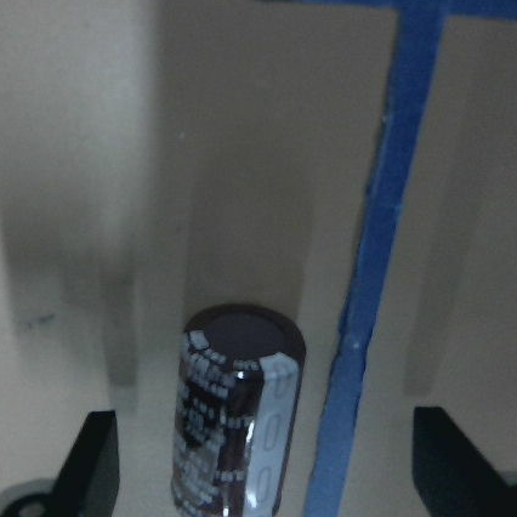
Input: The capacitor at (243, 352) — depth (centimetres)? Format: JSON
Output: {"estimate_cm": 12.9}
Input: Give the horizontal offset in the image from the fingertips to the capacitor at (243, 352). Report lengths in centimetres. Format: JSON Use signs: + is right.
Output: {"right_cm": -0.7}
